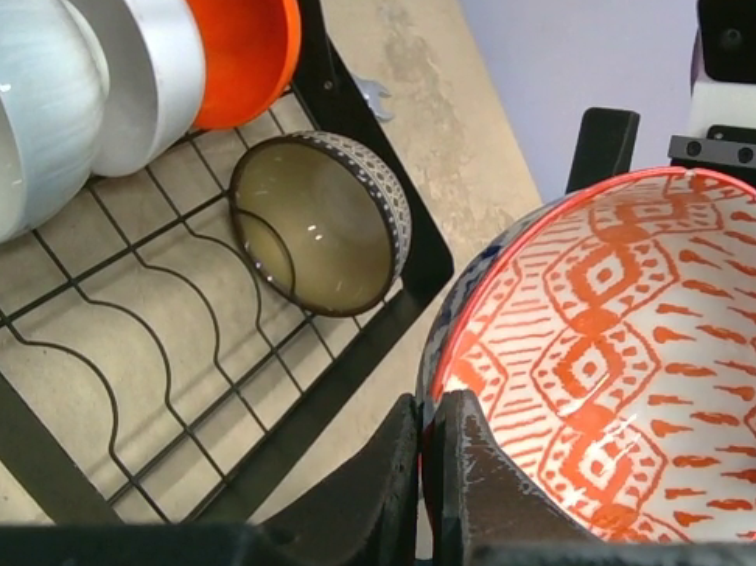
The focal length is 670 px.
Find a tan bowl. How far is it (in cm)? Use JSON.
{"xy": [311, 223], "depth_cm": 39.7}
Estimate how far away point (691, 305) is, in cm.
18.2
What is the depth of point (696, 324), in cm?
18.3
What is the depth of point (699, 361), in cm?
18.5
